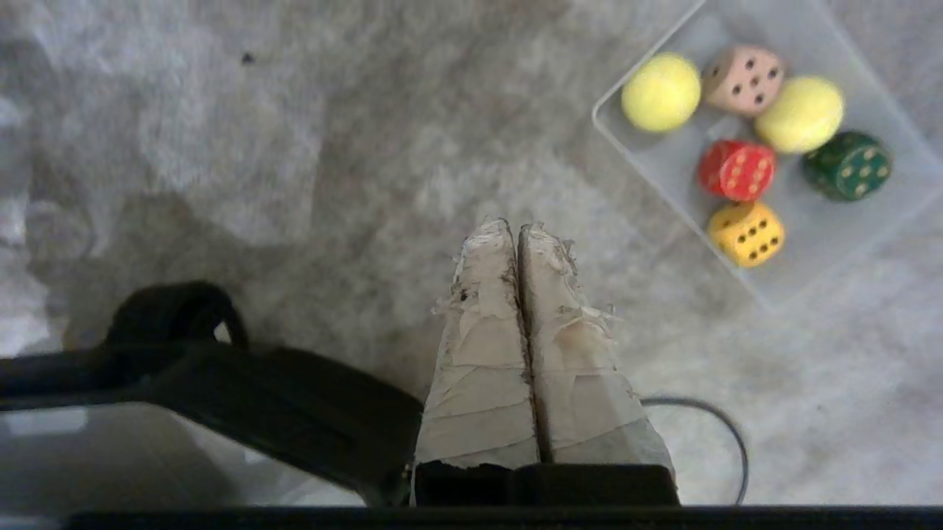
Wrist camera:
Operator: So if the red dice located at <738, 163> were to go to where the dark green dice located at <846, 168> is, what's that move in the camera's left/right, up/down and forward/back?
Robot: 0.092 metres right, then 0.005 metres down, then 0.005 metres back
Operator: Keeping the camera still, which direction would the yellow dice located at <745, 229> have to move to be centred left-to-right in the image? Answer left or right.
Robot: left
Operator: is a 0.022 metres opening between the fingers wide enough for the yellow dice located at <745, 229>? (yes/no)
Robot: no
